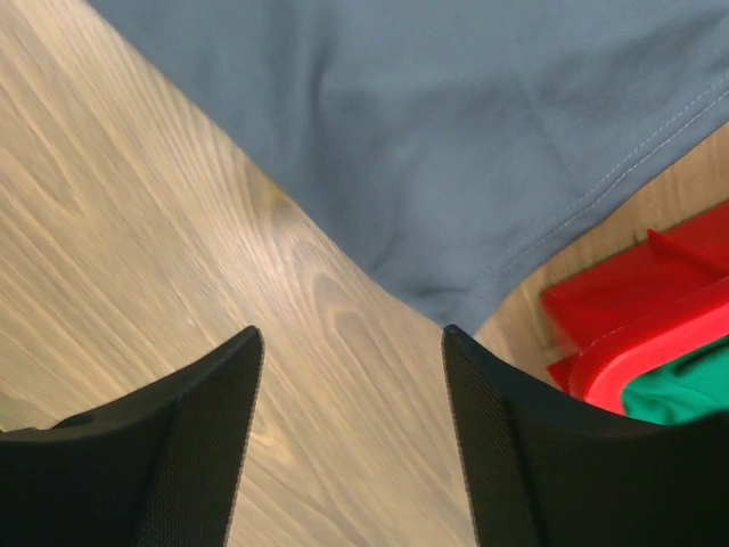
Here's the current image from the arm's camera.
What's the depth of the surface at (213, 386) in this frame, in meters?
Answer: 0.104 m
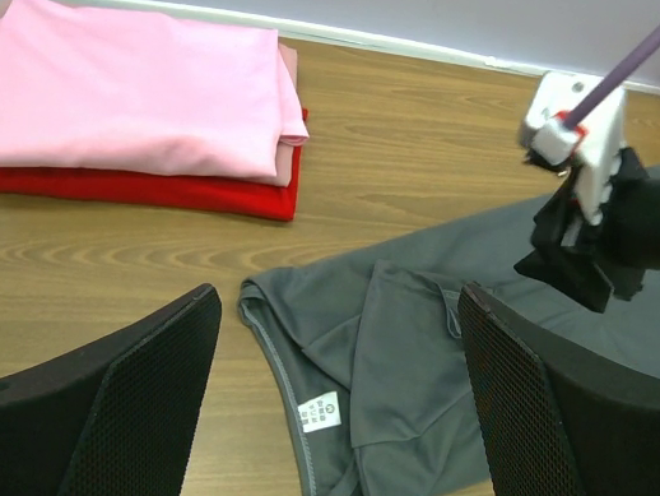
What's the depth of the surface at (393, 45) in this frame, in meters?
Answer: 0.637 m
